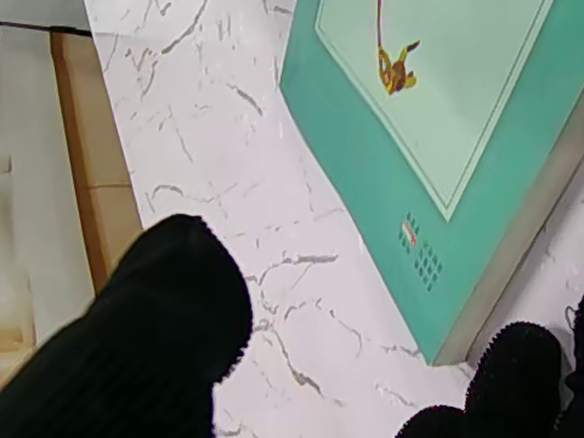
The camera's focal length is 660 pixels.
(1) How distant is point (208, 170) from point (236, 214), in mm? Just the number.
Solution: 53
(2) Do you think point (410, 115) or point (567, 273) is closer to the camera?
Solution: point (567, 273)
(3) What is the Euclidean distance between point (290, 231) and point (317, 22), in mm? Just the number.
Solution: 86
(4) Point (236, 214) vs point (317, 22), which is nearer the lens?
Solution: point (317, 22)
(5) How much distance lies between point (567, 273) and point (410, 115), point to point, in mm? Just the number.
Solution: 63
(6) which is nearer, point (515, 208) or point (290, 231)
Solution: point (515, 208)
